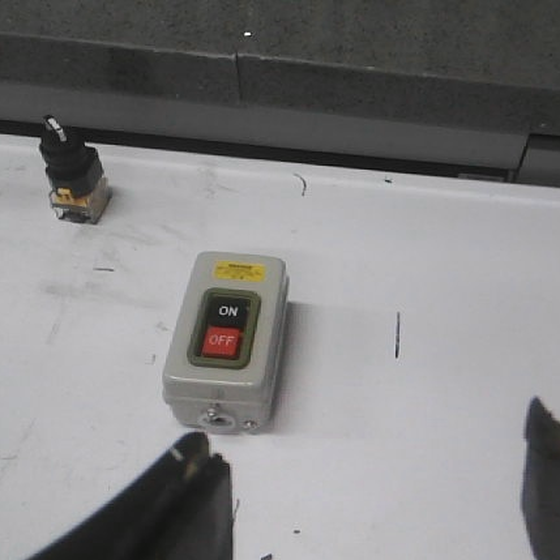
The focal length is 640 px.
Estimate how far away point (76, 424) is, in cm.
37.2
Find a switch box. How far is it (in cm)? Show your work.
Pixel: (223, 358)
Endpoints: (174, 334), (280, 350)
Span in pixels = √((280 - 174)² + (350 - 334)²) = 107 px
True span ≈ 5.9 cm
Depth = focal length × true span / span in pixels = 640 × 5.9 / 107 = 35.3 cm
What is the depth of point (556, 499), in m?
0.097
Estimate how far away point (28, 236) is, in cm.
45.9
